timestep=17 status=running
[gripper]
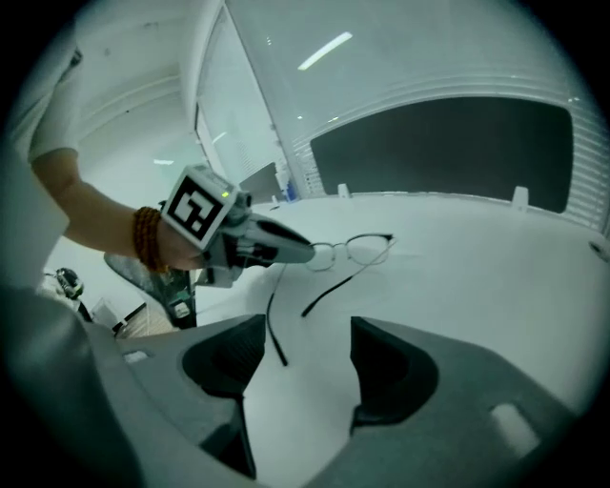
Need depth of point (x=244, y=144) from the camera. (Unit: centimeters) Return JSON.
{"value_cm": 88.1}
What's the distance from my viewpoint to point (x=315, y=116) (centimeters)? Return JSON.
{"value_cm": 45.2}
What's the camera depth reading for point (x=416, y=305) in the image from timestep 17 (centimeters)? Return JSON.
{"value_cm": 13.1}
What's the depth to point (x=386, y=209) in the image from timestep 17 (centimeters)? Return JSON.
{"value_cm": 34.9}
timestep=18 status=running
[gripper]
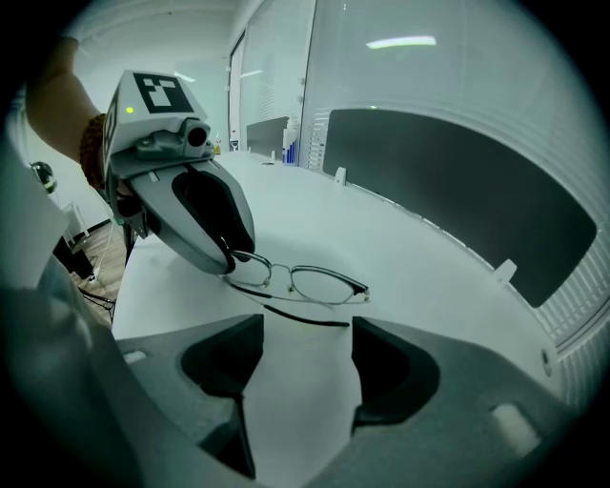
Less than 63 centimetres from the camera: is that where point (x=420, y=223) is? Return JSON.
{"value": true}
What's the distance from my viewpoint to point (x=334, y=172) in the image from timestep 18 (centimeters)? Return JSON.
{"value_cm": 51.2}
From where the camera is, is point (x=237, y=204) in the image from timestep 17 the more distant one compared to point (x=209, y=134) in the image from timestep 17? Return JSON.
{"value": false}
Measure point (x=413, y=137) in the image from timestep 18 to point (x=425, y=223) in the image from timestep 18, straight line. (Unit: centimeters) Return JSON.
{"value_cm": 22.1}
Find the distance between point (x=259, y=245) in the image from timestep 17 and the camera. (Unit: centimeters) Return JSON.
{"value_cm": 16.8}
